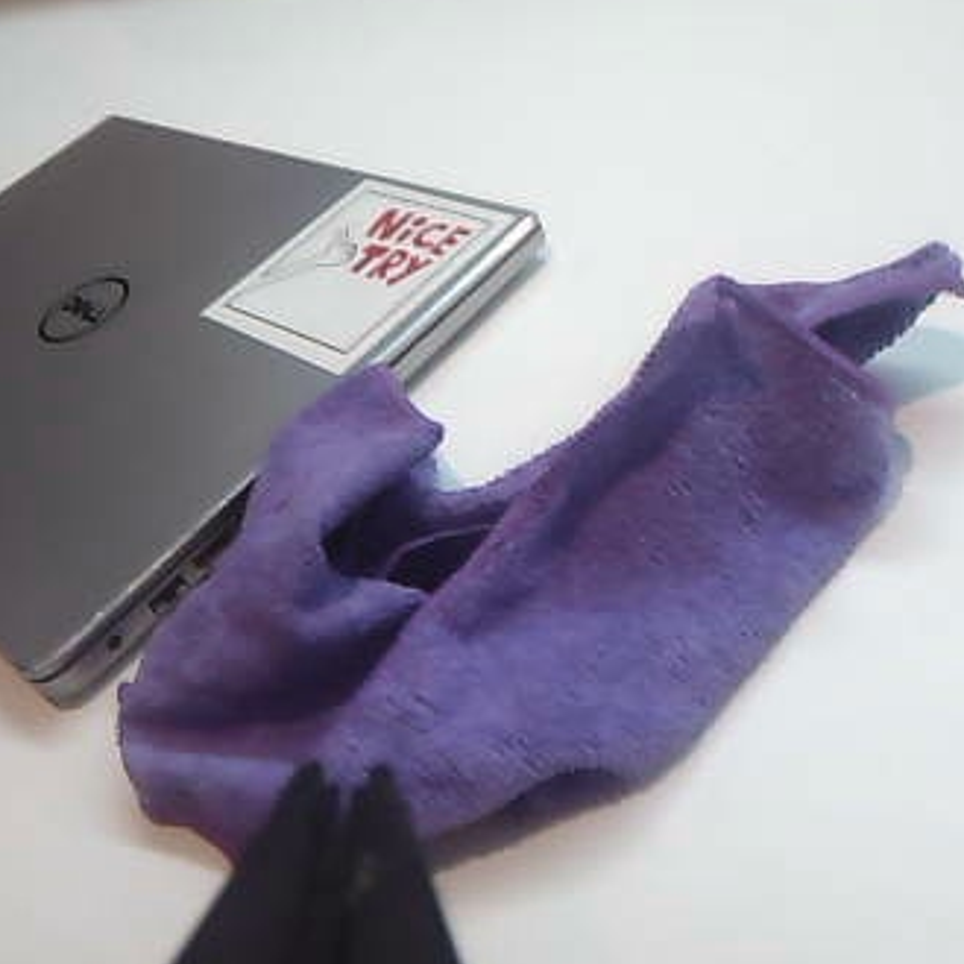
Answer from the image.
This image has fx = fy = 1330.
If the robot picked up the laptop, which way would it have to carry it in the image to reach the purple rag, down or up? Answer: down
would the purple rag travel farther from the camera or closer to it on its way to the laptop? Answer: farther
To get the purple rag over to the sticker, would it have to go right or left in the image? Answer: left
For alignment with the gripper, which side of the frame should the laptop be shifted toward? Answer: right
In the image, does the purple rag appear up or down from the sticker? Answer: down
